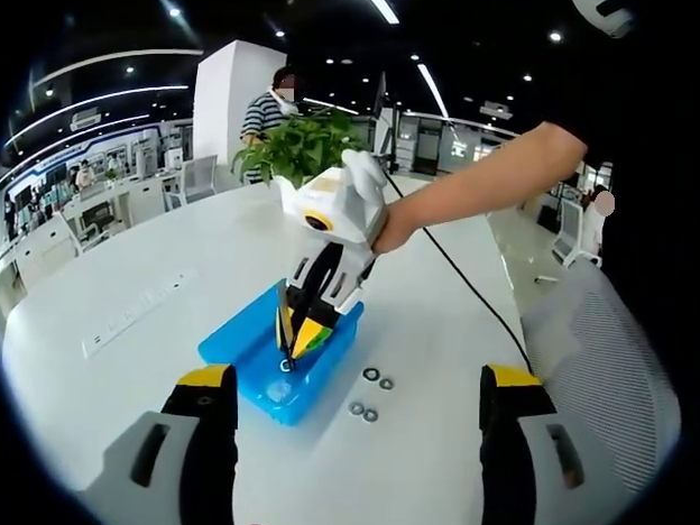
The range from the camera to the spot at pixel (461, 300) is 38.2cm.
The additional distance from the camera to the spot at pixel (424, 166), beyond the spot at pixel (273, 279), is 508.0cm.
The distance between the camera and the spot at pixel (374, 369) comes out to 25.7cm.
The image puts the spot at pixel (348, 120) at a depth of 61.1cm.
